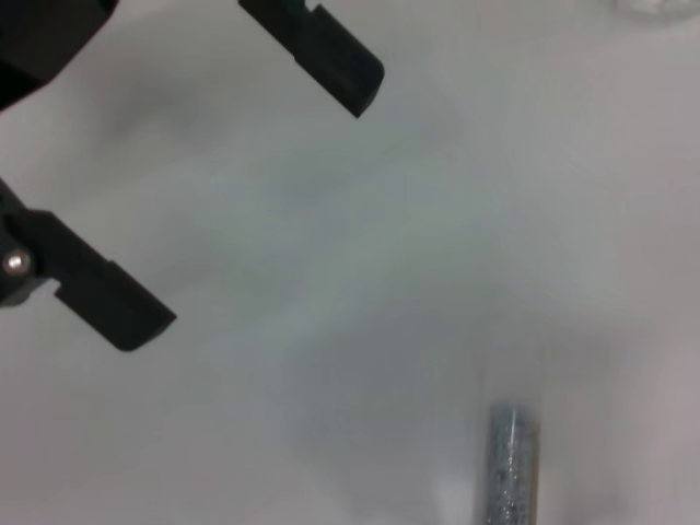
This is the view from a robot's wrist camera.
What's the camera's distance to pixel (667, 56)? 20.0 cm.
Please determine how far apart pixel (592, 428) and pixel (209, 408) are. 11.2 cm.
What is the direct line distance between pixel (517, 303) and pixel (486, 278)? 1.2 cm.
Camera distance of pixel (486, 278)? 19.7 cm.
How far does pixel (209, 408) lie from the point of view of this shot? 19.9 cm.
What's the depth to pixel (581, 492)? 18.9 cm.
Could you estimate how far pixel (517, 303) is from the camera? 19.6 cm.
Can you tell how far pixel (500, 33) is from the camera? 20.4 cm.
